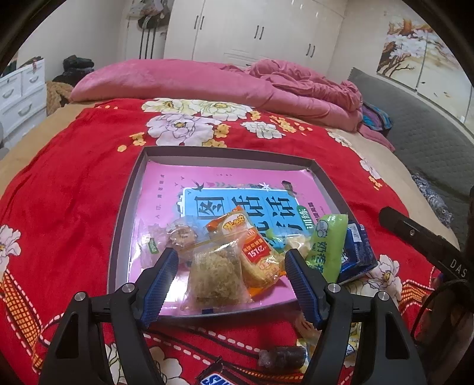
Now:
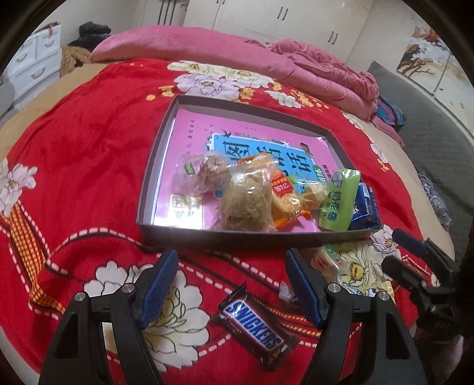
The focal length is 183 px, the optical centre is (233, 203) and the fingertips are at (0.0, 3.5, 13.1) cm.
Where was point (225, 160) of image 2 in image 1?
[192, 231]
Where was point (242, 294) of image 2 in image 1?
[218, 368]
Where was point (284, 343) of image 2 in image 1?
out of view
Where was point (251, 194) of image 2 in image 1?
[216, 274]
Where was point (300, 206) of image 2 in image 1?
[279, 269]
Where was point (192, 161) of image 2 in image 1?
[155, 237]
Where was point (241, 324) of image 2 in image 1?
out of view
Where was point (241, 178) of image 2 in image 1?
[205, 257]
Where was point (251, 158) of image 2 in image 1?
[222, 220]
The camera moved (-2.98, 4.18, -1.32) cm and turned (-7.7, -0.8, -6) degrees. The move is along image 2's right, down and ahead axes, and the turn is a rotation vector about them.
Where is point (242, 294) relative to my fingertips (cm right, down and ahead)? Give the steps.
In image 1: (218, 368)
Lens distortion: too large to triangulate
Estimated depth ≈ 12.7 cm
Right of the camera ≈ 0.7 cm
Down from the camera ≈ 7.0 cm
Offset = (right, down, depth) - fingertips = (0.7, 7.0, 12.7) - (0.0, 3.5, 13.1) = (0.7, 3.5, -0.4) cm
Between the fingers? no
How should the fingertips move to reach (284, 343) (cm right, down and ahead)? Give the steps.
In image 1: out of view, so can't triangulate
Estimated depth ≈ 11.4 cm
Right of the camera ≈ 4.2 cm
Down from the camera ≈ 11.6 cm
Offset = (right, down, depth) - fingertips = (4.2, 11.6, 11.4) - (0.0, 3.5, 13.1) = (4.2, 8.1, -1.7) cm
Between the fingers? no
